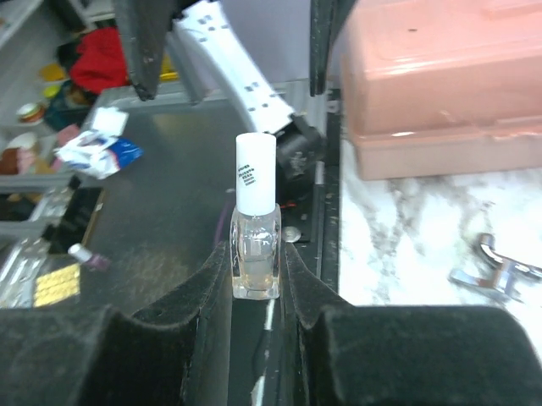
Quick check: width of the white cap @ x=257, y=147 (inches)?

0.6 inches.

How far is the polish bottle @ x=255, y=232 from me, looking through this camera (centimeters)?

13.1 centimeters.

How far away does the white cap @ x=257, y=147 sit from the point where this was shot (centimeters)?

12.2 centimeters.

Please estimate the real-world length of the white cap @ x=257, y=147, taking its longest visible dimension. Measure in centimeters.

3.2 centimeters.

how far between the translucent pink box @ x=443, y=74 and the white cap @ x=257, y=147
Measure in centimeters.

34.7 centimeters.

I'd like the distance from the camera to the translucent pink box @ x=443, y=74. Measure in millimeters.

375 millimeters.

